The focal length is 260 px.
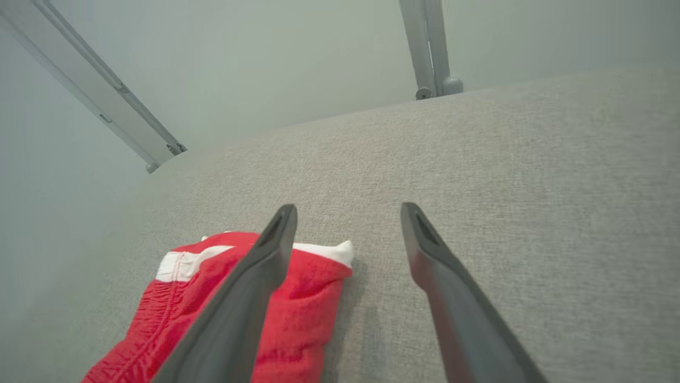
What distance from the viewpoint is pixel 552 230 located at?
5.78 inches

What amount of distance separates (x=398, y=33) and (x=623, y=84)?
0.408 metres

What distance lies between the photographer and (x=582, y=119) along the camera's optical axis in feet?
0.641

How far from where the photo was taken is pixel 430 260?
0.078 metres

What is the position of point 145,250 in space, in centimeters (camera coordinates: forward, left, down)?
(30.9, 23.5, 7.3)

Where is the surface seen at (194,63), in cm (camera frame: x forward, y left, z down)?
(73.9, 42.1, -36.6)

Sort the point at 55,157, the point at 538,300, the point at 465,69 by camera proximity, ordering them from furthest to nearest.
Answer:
the point at 55,157, the point at 465,69, the point at 538,300

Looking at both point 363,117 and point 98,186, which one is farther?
point 98,186

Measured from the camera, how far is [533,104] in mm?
233

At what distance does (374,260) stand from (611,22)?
1.951 ft

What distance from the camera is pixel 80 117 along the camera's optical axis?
815 mm

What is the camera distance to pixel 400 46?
1.780 feet

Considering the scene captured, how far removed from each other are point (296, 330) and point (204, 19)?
0.768 m

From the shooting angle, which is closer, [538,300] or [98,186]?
[538,300]

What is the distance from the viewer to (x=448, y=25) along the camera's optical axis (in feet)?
1.638

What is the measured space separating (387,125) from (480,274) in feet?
0.652

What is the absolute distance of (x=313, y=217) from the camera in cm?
23.0

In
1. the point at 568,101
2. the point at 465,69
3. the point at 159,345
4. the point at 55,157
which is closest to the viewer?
the point at 159,345

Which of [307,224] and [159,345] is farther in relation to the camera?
[307,224]

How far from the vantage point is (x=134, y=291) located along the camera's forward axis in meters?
0.265

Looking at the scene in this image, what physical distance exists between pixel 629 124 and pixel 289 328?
26.3cm

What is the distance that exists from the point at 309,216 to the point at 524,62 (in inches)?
21.62

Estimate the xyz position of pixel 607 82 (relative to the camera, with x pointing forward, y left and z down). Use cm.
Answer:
(22.0, -23.7, -9.6)
